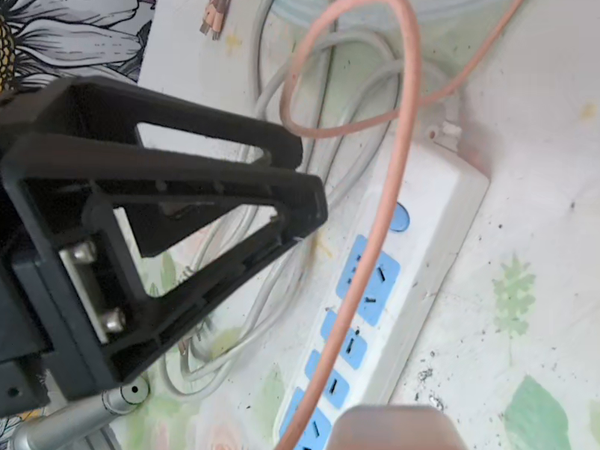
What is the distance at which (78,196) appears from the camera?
140 millimetres

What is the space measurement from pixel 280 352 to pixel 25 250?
224mm

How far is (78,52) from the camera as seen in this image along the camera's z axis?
1.884 feet

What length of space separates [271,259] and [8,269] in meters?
0.066

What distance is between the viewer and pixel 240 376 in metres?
0.376

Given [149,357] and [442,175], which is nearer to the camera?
[149,357]

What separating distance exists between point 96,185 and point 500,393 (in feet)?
0.600

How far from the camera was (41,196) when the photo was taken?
13.5 centimetres

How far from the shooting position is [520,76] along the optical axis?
228mm

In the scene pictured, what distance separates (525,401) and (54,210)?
7.55 inches

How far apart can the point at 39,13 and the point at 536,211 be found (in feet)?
1.673

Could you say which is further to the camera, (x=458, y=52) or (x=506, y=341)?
(x=458, y=52)

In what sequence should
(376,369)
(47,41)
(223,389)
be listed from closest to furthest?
(376,369) → (223,389) → (47,41)

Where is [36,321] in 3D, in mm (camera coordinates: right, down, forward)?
(-66, 24, 144)

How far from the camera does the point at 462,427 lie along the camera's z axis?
0.756 ft

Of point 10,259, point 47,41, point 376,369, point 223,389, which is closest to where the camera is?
point 10,259

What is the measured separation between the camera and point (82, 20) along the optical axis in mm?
566

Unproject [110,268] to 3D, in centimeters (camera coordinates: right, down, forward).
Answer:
(-4.9, 1.2, 14.9)

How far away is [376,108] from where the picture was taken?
0.976ft

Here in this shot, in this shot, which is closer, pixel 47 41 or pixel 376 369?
pixel 376 369

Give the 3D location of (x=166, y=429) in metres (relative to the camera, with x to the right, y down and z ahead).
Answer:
(-0.108, 0.164, 0.447)

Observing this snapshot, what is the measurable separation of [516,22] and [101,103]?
0.184 metres

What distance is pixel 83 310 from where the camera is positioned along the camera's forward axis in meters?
0.142
